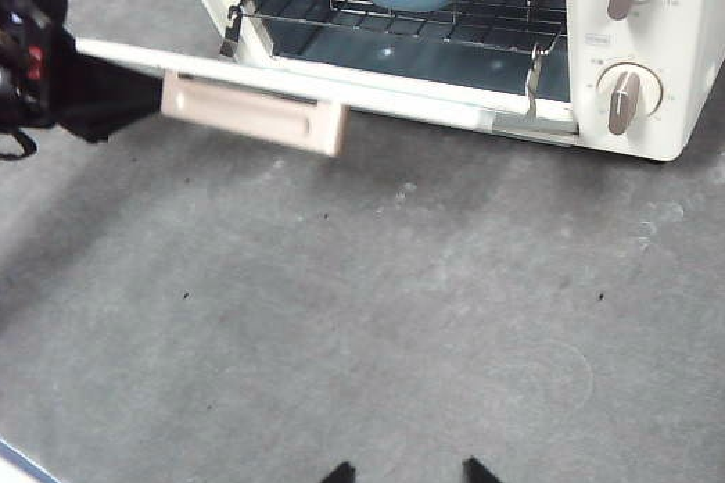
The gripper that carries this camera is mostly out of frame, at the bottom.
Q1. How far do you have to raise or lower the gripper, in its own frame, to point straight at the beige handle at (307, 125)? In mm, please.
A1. 50 mm up

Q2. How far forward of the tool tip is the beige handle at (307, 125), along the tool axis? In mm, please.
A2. 305 mm

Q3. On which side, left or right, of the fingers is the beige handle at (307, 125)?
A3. left

